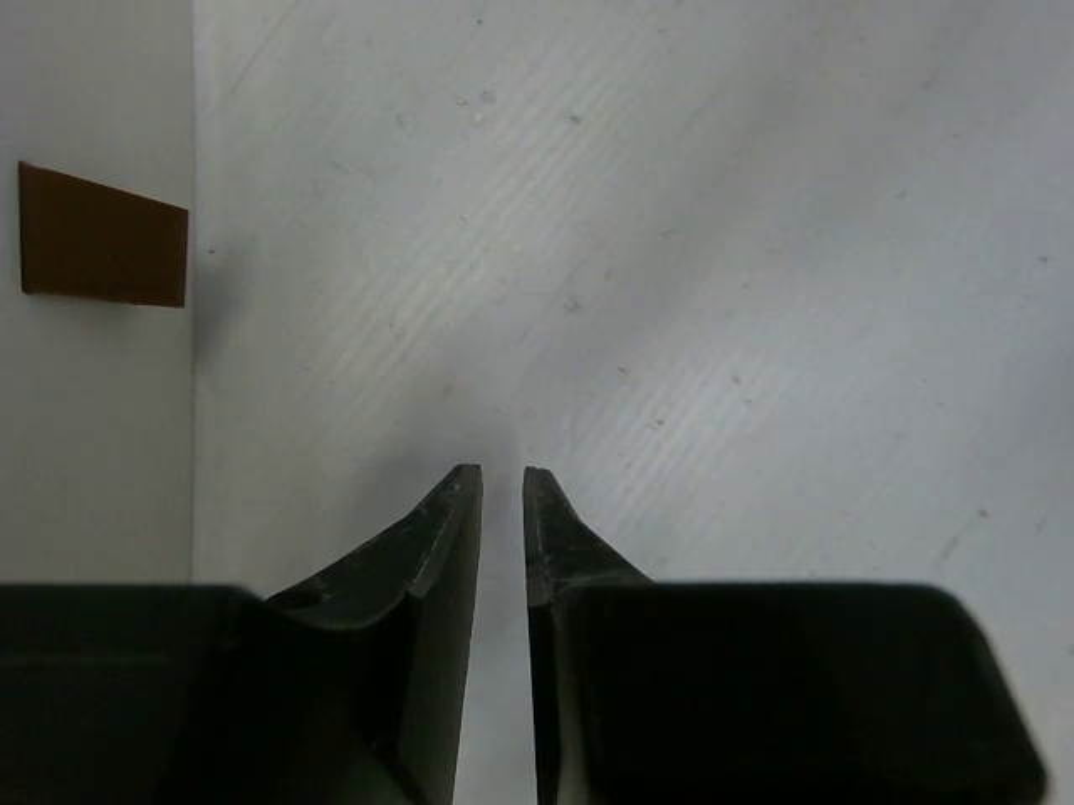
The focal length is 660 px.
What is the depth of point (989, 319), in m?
0.18
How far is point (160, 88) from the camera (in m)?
0.14
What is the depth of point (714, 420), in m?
0.18
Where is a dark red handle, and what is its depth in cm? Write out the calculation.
Position in the image: (103, 237)
Opposite edges: (94, 299), (106, 184)
Span in the image = √((106 - 94)² + (299 - 184)²) = 116 px
True span ≈ 2.1 cm
Distance = focal length · true span / span in the image = 660 · 2.1 / 116 = 11.9 cm
